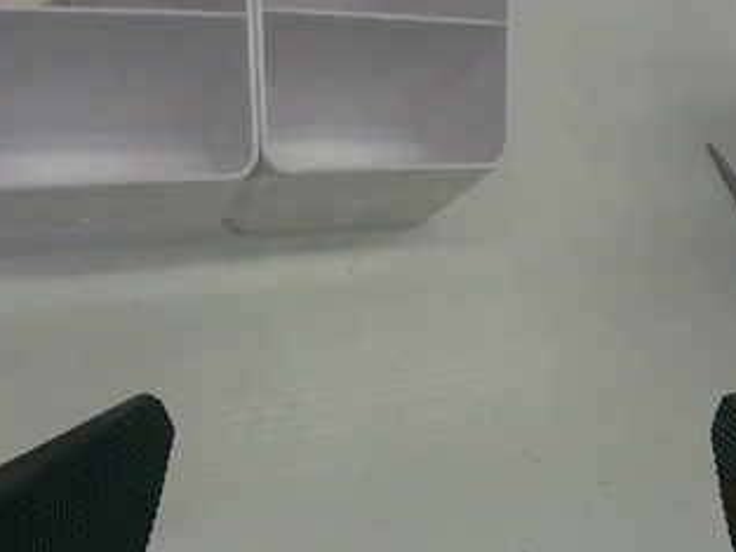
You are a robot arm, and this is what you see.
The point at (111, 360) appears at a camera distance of 35.2 cm.
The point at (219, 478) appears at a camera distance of 35.0 cm.
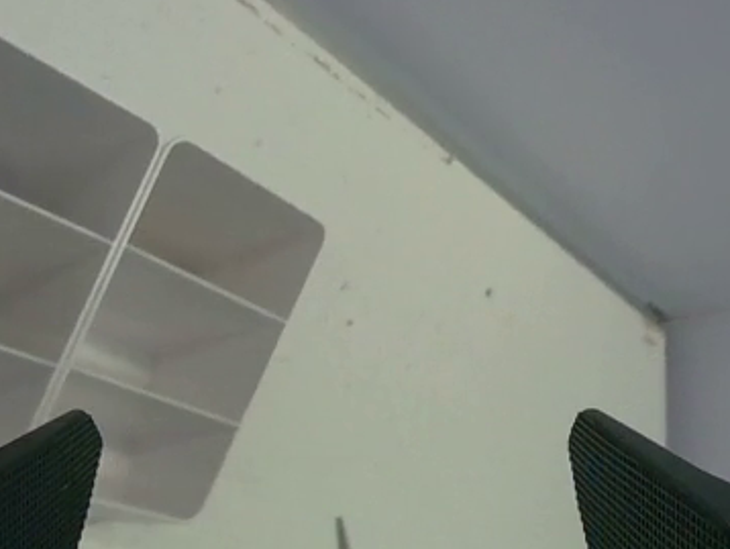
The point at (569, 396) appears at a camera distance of 79.7 cm.
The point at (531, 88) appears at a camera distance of 69.8 cm.
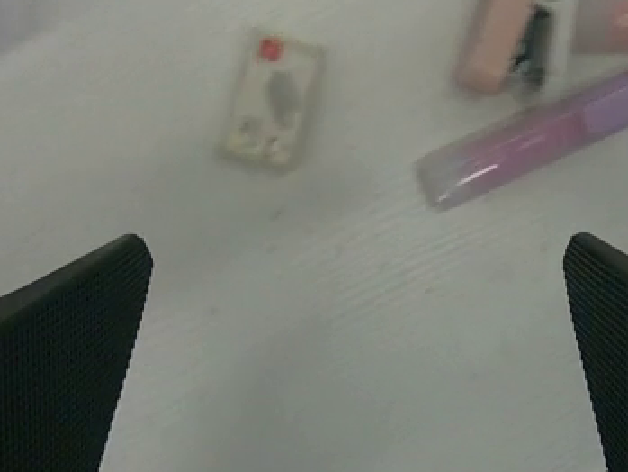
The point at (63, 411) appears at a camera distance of 12.0 cm.
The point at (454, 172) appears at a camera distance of 30.8 cm.
